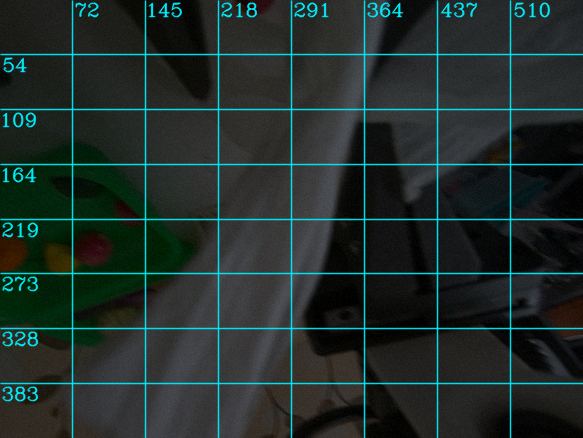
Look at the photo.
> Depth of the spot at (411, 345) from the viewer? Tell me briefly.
The camera is 11.2 centimeters from the spot at (411, 345).
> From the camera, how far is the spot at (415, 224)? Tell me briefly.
Depth: 9.8 centimeters.
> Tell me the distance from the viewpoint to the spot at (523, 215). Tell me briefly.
Its depth is about 90.4 centimeters.
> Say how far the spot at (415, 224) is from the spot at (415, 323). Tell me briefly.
About 4.6 centimeters.
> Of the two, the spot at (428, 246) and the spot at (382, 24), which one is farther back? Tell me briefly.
The more distant is the spot at (428, 246).
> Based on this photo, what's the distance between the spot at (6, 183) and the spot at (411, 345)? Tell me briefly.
~40.8 centimeters
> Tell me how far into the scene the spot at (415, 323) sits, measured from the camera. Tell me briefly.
The spot at (415, 323) sits about 11.5 centimeters away.
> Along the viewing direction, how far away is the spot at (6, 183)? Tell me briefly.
It's roughly 26.5 centimeters from the lens.
